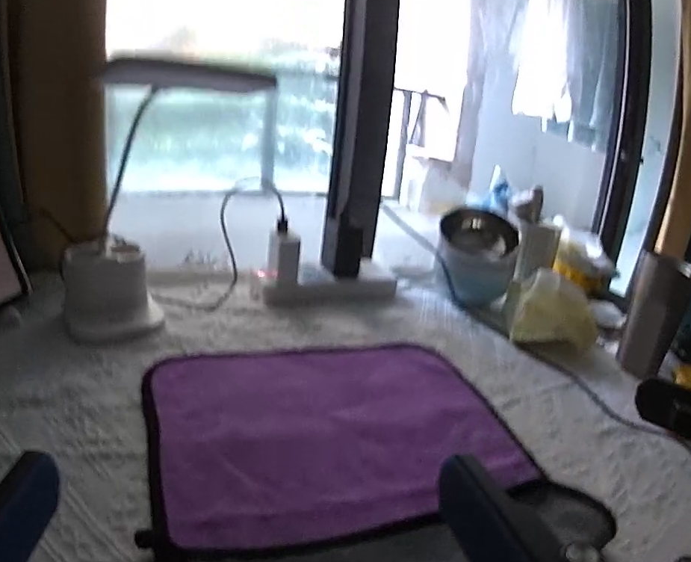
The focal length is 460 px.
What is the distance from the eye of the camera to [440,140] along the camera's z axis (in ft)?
2.78

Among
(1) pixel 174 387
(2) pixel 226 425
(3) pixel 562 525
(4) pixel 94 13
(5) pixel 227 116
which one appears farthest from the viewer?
(5) pixel 227 116

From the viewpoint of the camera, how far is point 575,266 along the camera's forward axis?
0.70 metres

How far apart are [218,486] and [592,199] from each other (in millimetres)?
1294

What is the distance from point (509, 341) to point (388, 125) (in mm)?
397

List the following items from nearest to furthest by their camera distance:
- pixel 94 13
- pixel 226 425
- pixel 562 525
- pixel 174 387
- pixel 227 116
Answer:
pixel 562 525, pixel 226 425, pixel 174 387, pixel 94 13, pixel 227 116

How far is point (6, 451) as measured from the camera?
0.24 metres

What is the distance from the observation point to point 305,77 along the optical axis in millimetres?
687

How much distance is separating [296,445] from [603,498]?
266 mm

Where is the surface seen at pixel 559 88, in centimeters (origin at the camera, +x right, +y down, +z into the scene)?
(54.4, -46.8, 96.1)

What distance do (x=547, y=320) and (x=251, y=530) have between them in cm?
42.3

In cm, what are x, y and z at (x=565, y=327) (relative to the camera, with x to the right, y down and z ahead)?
(27.2, 4.9, 51.2)

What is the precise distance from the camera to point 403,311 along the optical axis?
58.8cm

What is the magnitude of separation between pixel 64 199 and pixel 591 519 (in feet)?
2.06

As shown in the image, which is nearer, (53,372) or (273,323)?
(53,372)

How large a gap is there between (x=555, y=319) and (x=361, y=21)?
516 mm

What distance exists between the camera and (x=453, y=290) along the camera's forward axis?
60.9cm

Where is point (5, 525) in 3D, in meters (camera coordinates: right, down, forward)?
(-0.066, 0.049, 0.062)

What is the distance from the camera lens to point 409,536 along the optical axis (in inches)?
9.90

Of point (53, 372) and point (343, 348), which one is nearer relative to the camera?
point (53, 372)

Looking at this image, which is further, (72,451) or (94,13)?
(94,13)

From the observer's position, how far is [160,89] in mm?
302

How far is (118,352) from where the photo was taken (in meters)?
0.39
